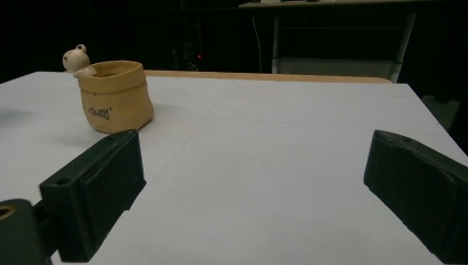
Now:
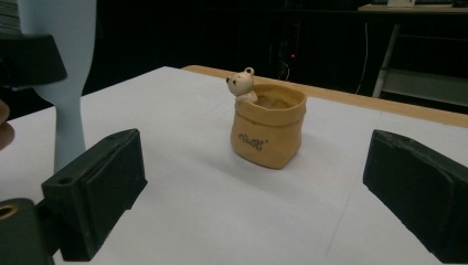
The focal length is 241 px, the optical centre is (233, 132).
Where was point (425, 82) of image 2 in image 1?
[308, 65]
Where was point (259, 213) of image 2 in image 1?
hidden
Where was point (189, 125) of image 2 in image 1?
[52, 117]
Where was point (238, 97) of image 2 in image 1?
[75, 72]
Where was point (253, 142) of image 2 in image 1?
[100, 113]
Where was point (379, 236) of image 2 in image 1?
[201, 160]
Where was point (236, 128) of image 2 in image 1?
[85, 104]
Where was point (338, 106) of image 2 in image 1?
[201, 81]
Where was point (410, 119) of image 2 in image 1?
[254, 81]
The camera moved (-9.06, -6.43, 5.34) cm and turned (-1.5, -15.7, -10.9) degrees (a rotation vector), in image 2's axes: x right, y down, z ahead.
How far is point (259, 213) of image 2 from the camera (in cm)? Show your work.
Same point in image 1: hidden, so can't triangulate
Depth ≈ 22.4 cm
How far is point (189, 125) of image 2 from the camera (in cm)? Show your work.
Same point in image 1: (52, 117)
Lens distortion: small
Without the rotation = (52, 117) rotated by (1.5, 15.7, 10.9) degrees = (144, 90)
Disparity in x = 144 - 189 = -45 px
Pixels from centre = 144 - 233 = -89 px
Depth = (focal length × move right - pixels from centre × move ahead) / disparity = (241 × (-9.06) - (-89) × 5.34) / (-45) = (-2183.46 - (-475.26)) / (-45) = -1708.2 / (-45) = 38.0 cm
